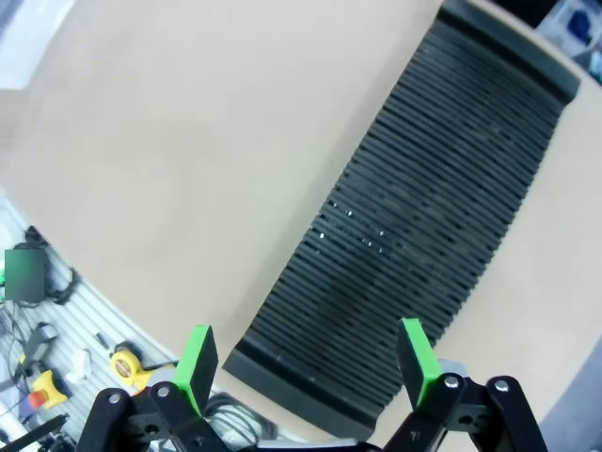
(1) Pixel (109, 215) — depth? In m, please. Return JSON.
Solution: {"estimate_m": 0.404}
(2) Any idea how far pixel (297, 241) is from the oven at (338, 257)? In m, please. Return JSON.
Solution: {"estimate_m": null}
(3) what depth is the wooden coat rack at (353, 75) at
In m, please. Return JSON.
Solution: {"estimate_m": null}
(4) how far away is pixel (340, 76) from the camera in this shot
In m, please. Return JSON.
Solution: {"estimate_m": 0.343}
